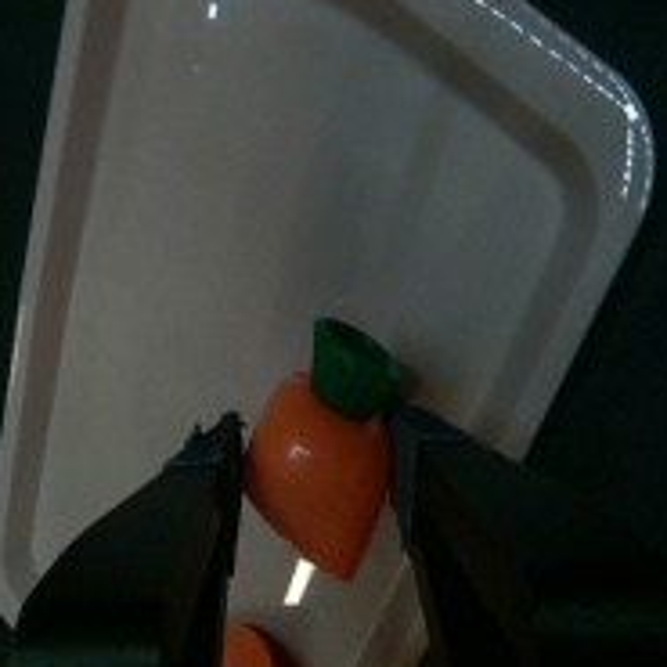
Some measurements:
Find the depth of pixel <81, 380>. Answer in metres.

0.175 metres

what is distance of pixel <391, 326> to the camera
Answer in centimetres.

14.2 centimetres

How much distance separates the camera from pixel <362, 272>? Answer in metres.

0.141 metres

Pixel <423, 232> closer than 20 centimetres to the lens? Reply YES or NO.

YES

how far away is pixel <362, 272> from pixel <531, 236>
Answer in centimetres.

3.9 centimetres

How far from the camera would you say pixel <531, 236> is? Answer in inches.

5.1 inches

